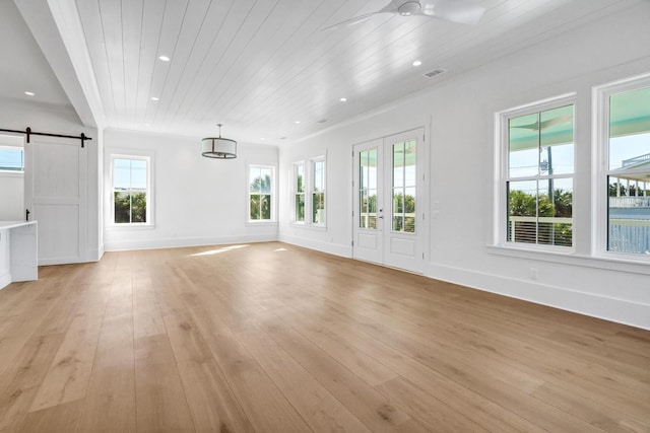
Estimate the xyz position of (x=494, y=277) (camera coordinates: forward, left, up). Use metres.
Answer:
(3.90, -2.11, -0.76)

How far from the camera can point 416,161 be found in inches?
196

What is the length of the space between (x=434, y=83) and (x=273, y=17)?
2.58 meters

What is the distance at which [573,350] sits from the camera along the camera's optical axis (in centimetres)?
234

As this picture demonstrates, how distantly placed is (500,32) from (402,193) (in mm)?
2616

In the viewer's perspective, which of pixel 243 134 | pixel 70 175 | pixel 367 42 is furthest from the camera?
pixel 243 134

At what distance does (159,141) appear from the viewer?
7.71 meters

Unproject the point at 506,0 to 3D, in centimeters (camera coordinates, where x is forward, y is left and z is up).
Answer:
(269, -156, 186)

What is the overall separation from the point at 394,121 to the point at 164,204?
5.90m

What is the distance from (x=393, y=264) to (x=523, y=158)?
258 cm

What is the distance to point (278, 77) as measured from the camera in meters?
4.34

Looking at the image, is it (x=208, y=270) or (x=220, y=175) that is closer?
(x=208, y=270)

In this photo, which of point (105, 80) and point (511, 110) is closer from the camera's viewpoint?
point (511, 110)

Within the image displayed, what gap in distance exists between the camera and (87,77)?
4090 mm

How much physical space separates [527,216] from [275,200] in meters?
6.86

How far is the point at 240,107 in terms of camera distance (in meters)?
5.66

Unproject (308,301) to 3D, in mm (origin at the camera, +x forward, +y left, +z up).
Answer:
(3518, 189, -962)

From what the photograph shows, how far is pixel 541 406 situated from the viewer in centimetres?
168

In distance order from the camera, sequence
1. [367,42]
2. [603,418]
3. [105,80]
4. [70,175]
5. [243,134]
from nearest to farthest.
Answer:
[603,418], [367,42], [105,80], [70,175], [243,134]

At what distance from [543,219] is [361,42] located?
2.86 m

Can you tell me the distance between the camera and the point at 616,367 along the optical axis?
2.09 m

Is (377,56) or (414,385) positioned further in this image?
(377,56)

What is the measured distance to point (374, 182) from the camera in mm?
5930
